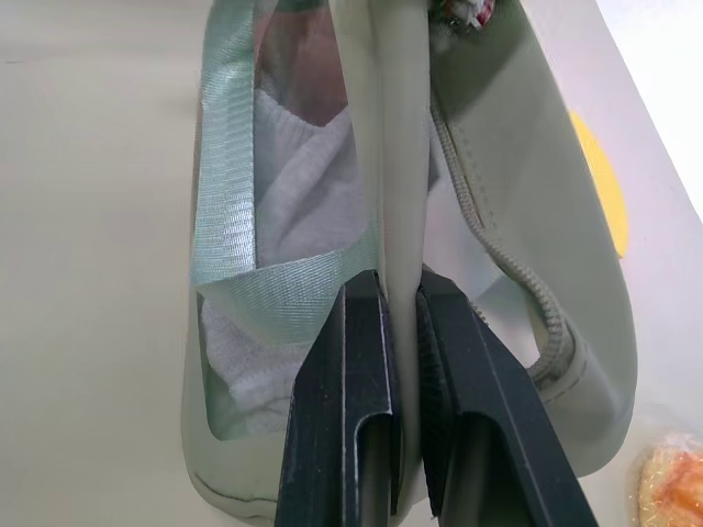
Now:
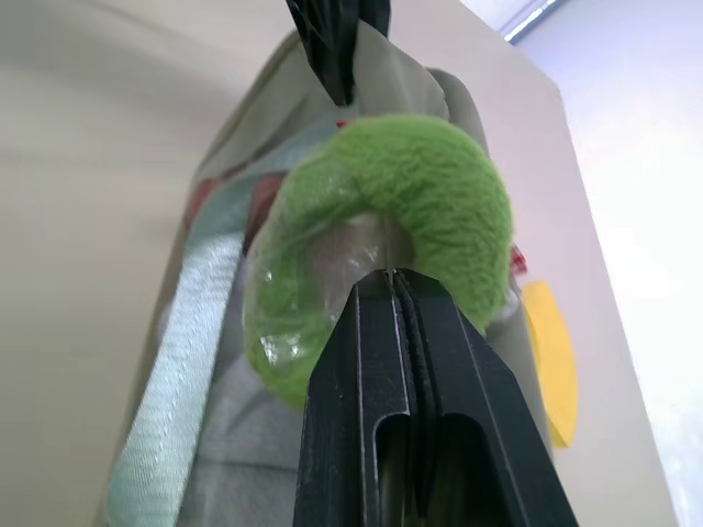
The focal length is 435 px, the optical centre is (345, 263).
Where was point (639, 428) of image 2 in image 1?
[700, 263]
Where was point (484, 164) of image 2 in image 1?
out of view
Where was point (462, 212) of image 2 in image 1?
out of view
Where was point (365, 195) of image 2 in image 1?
moved
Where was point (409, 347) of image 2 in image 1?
on the gripper
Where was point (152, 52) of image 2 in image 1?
out of view
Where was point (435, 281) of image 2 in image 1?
on the gripper
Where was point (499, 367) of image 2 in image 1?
on the gripper
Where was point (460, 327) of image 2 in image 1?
on the gripper
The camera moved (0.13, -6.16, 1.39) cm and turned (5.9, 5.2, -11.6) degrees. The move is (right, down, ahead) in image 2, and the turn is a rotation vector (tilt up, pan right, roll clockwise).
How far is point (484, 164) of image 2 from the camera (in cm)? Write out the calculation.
Match in image 1: out of view, so can't triangulate
Depth: about 10.2 cm
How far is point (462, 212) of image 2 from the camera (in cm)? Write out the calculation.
Match in image 1: out of view, so can't triangulate
Depth: about 9.8 cm
